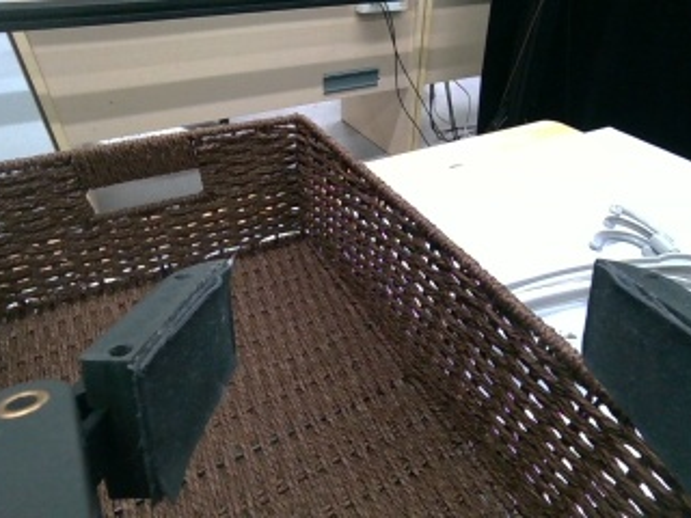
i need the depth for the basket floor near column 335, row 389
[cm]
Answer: Seen from the camera, the basket floor near column 335, row 389 lies at a depth of 30.0cm.
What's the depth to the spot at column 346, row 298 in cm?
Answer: The camera's distance to the spot at column 346, row 298 comes out to 36.4cm.
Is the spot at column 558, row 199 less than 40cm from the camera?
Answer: No.
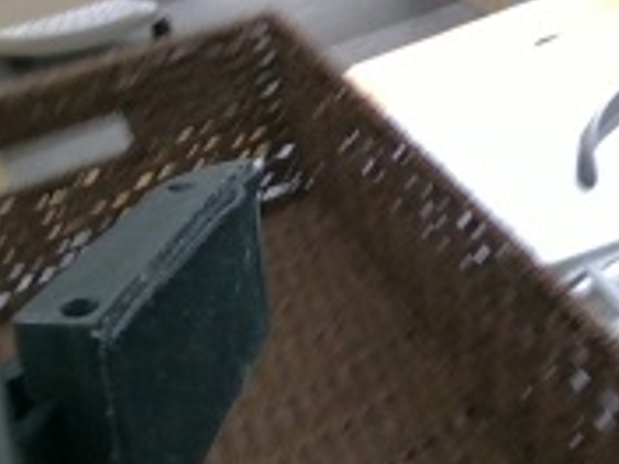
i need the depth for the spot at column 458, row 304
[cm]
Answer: Seen from the camera, the spot at column 458, row 304 lies at a depth of 29.7cm.
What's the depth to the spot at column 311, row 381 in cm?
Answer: The camera's distance to the spot at column 311, row 381 comes out to 35.5cm.
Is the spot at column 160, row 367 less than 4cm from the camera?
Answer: No.
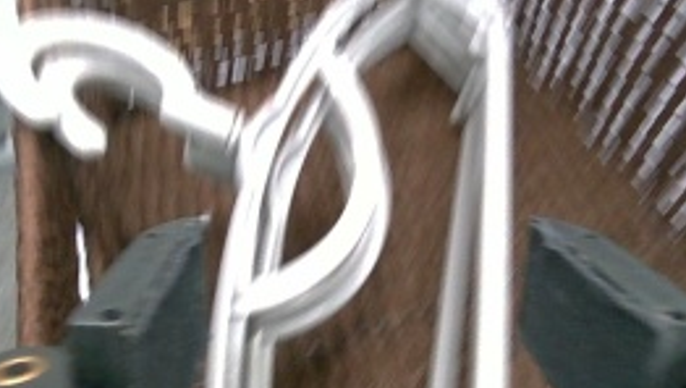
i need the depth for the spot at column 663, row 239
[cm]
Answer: Seen from the camera, the spot at column 663, row 239 lies at a depth of 27.8cm.
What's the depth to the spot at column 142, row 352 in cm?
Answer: The camera's distance to the spot at column 142, row 352 comes out to 6.8cm.
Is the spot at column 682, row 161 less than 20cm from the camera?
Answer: No.
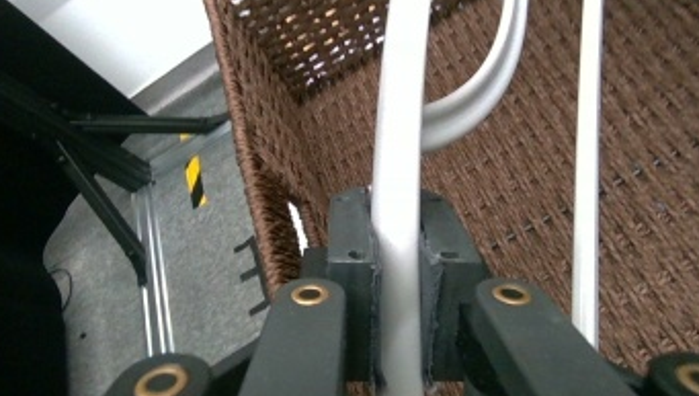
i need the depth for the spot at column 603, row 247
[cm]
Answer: Seen from the camera, the spot at column 603, row 247 lies at a depth of 23.1cm.
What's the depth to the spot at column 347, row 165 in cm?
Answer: The camera's distance to the spot at column 347, row 165 comes out to 31.8cm.
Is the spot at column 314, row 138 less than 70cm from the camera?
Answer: Yes.
